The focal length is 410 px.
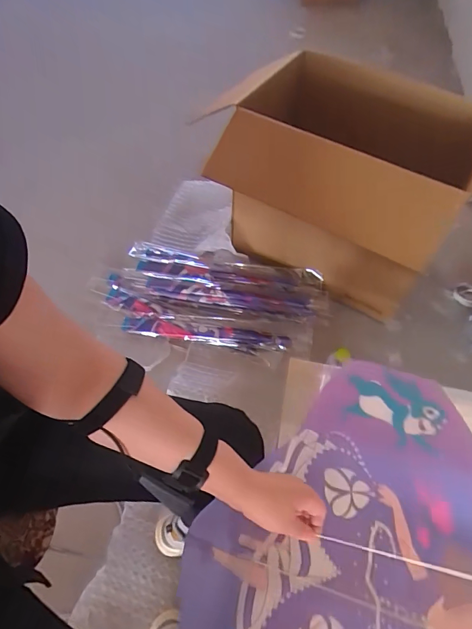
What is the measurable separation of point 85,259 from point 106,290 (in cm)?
16.1

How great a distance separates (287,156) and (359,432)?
75.2 cm

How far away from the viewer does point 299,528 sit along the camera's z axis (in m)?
0.47

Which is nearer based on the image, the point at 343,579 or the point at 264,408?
the point at 343,579

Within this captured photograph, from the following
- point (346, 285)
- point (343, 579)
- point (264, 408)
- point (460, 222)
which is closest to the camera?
point (343, 579)

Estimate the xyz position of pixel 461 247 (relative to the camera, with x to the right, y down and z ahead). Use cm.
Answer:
(76.9, -22.9, 138.7)

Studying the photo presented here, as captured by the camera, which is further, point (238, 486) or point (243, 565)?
point (243, 565)

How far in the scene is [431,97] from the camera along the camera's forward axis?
111.7 cm

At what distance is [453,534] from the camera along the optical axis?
55.1 centimetres

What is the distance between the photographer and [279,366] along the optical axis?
1135mm

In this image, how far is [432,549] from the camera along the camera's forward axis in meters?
0.54

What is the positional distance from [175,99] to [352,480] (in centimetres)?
105.1

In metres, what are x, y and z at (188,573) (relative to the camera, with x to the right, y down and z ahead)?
(-0.060, 0.331, 0.518)

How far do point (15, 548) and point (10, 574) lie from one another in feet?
0.12

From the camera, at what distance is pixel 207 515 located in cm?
54.9

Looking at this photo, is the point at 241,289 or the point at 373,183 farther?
the point at 241,289

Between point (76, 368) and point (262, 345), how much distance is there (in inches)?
33.36

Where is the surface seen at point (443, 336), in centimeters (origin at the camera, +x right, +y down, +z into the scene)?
(63.5, 6.7, 124.4)

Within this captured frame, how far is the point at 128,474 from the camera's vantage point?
568mm

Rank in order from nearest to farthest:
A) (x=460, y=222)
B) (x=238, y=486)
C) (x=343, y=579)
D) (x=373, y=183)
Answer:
(x=238, y=486) < (x=343, y=579) < (x=373, y=183) < (x=460, y=222)

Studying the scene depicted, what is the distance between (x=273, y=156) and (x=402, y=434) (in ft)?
2.59

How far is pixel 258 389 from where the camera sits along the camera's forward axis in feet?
3.67

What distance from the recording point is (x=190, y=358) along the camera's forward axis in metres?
1.19
